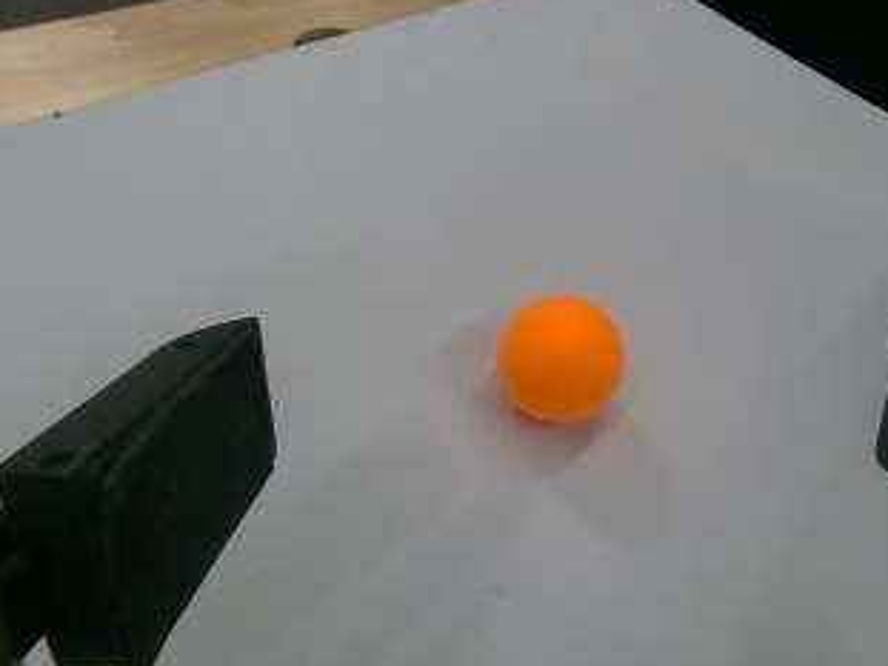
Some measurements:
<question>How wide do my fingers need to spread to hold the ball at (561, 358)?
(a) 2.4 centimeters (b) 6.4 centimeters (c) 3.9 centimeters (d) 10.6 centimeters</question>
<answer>(c)</answer>
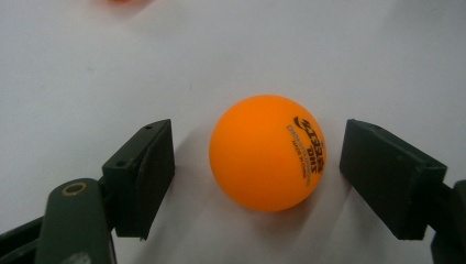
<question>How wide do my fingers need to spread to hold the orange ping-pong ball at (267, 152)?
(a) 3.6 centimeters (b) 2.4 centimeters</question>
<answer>(a)</answer>
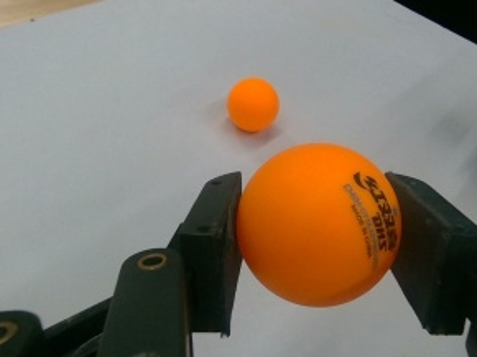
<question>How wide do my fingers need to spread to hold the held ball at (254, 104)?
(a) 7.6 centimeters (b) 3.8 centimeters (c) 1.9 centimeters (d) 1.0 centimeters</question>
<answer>(b)</answer>
